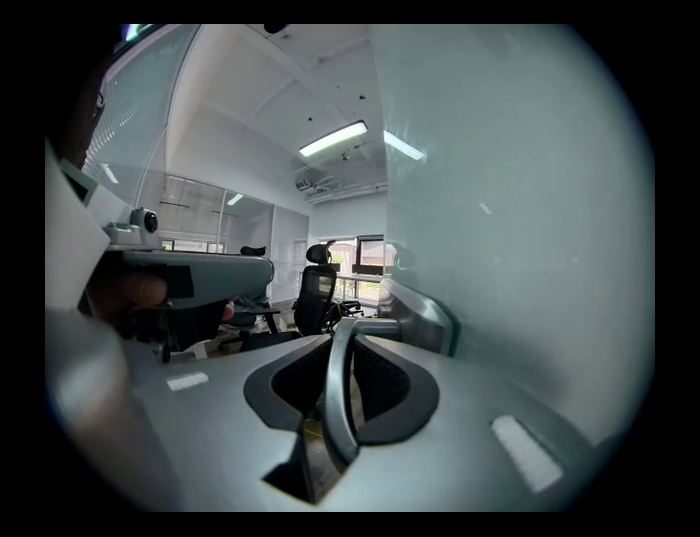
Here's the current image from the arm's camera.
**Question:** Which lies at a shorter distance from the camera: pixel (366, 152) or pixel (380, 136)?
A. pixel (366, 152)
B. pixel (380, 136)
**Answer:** B

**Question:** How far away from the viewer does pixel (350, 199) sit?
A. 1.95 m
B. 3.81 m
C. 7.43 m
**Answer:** B

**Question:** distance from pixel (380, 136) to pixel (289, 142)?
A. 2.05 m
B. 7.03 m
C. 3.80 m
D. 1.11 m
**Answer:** A

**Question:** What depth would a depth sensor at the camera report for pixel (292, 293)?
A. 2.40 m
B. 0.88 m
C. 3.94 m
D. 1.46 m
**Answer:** C

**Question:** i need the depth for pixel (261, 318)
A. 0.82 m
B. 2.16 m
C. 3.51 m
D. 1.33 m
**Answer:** D

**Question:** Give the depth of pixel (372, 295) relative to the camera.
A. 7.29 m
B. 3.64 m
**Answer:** B

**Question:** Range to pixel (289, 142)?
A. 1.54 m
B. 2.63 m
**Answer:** B

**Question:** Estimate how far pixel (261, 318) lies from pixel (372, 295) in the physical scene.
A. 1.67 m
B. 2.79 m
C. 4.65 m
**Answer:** B

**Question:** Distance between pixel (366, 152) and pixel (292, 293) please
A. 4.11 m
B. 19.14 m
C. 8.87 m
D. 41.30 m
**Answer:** A

